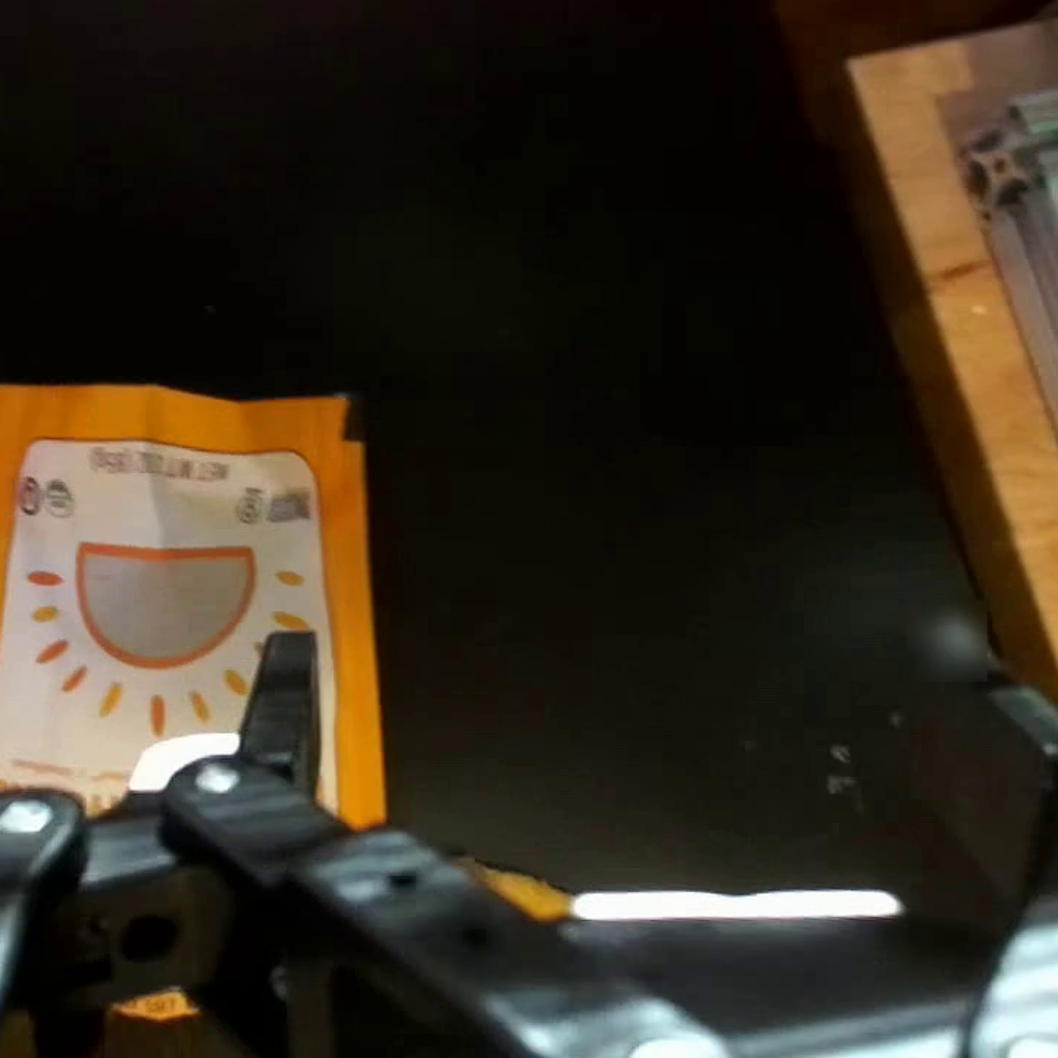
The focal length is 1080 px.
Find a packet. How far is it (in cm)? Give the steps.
Location: (155, 588)
Edges: (160, 738), (165, 390)
Apparent span = sqrt((165 - 160)^2 + (738 - 390)^2) = 348 px
Actual span ≈ 12.1 cm
Depth = focal length * actual span / apparent span = 1080 * 12.1 / 348 = 37.6 cm
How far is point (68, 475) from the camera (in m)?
0.371
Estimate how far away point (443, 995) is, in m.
0.078
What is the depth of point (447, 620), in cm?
37.8
